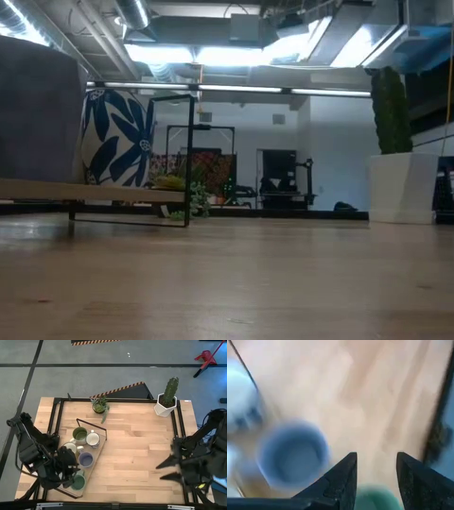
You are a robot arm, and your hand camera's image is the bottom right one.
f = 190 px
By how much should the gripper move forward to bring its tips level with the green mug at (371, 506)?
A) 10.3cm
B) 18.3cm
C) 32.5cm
B) 18.3cm
